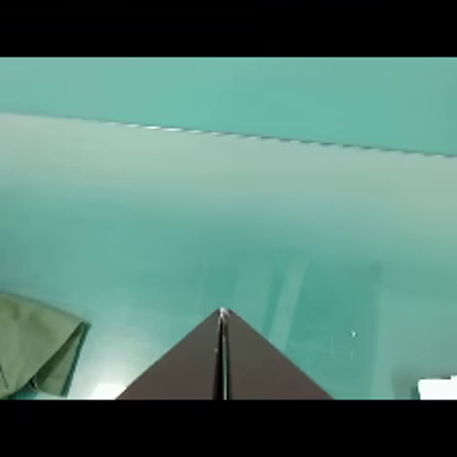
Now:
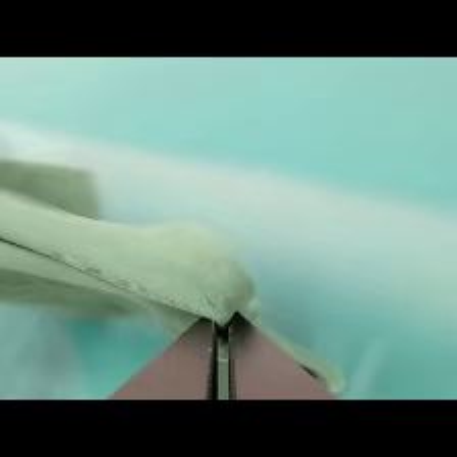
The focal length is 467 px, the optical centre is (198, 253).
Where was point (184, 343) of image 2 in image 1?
on the gripper
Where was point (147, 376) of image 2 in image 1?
on the gripper
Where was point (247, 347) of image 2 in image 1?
on the gripper
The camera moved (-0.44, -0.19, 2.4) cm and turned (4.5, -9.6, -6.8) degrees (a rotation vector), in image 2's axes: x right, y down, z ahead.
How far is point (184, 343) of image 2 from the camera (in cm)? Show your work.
Same point in image 1: it moves with the camera, so can't triangulate
Depth ~ 13.5 cm
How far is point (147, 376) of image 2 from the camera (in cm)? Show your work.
Same point in image 1: it moves with the camera, so can't triangulate
Depth ~ 11.4 cm
